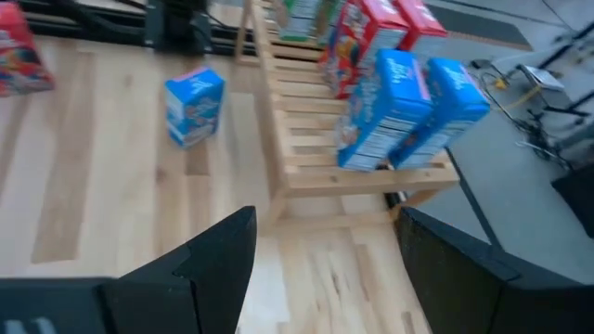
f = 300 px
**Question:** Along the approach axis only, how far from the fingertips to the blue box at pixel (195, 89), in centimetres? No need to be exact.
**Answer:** About 34 cm, forward only.

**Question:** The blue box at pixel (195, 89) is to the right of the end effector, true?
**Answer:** No

